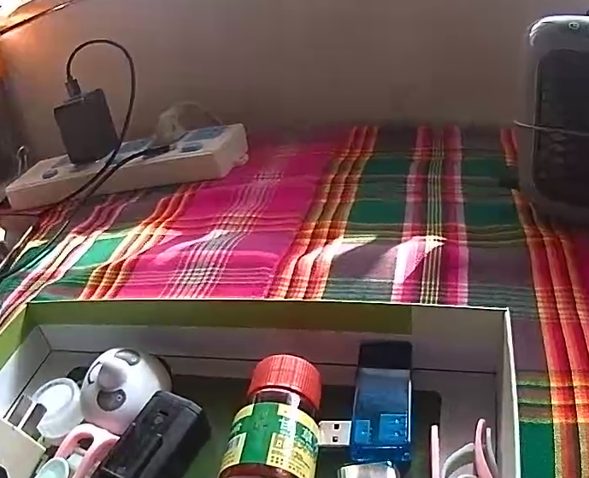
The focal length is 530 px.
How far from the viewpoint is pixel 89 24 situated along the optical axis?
1.844ft

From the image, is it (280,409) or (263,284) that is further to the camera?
(263,284)

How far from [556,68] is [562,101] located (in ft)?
0.067

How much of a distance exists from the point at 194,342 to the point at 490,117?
375 mm

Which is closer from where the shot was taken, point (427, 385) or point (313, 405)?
point (313, 405)

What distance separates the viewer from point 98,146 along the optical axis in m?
0.501

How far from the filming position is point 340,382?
216 millimetres

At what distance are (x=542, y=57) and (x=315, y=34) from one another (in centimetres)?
26.9

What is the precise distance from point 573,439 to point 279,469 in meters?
0.116

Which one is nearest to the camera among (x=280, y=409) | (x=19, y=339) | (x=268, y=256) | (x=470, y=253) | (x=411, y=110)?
(x=280, y=409)

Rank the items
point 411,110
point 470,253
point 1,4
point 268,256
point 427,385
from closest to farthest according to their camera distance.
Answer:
point 427,385 < point 470,253 < point 268,256 < point 411,110 < point 1,4

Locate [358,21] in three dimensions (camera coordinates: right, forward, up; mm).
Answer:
(56, 479, 214)

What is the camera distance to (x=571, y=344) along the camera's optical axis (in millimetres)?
217

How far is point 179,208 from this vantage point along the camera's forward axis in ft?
1.350

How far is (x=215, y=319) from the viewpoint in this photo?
0.752 ft

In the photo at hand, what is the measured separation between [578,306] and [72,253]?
34.6cm

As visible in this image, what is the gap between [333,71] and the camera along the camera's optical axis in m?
0.509

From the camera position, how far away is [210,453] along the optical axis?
7.67 inches

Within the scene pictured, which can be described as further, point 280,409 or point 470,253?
point 470,253

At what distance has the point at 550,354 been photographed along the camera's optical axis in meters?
0.214

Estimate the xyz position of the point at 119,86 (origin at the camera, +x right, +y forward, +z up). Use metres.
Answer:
(-0.205, 0.585, 0.189)

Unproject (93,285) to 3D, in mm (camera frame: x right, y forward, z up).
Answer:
(-133, 331, -25)

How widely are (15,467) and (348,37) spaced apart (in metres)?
0.453
